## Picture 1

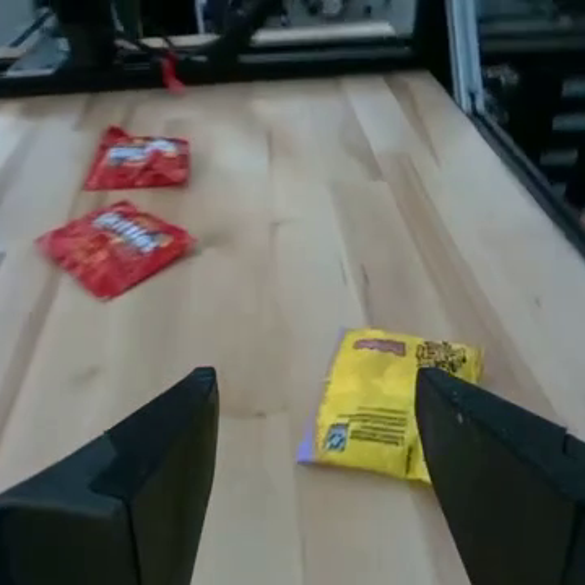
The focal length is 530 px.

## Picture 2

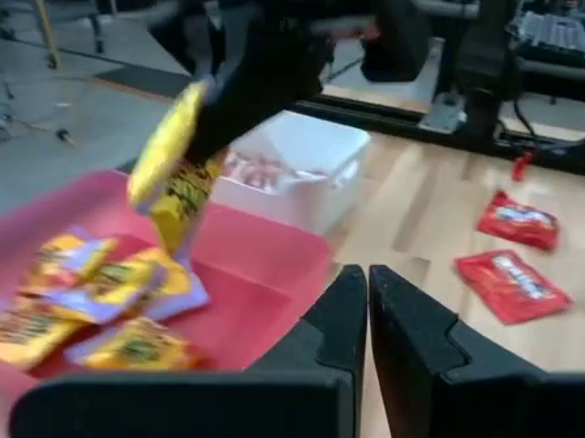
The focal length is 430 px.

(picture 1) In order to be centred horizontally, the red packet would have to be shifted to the right.
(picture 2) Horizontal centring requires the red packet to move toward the left.
